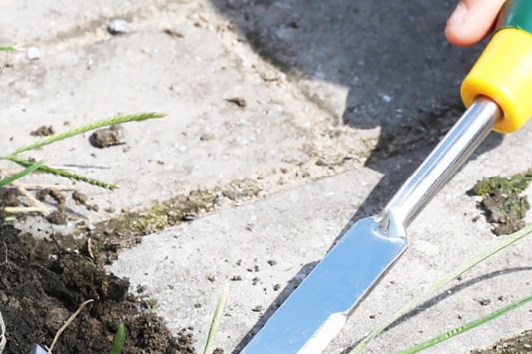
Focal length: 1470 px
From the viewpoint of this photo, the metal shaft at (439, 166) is 23.4 inches away.
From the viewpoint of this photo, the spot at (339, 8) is 29.9 inches away.
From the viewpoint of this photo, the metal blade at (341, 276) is 22.4 inches away.
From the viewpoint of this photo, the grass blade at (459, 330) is 20.7 inches away.
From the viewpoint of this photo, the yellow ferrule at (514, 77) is 23.7 inches away.
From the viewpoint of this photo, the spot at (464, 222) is 25.2 inches away.
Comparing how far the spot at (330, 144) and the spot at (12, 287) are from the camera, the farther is the spot at (330, 144).
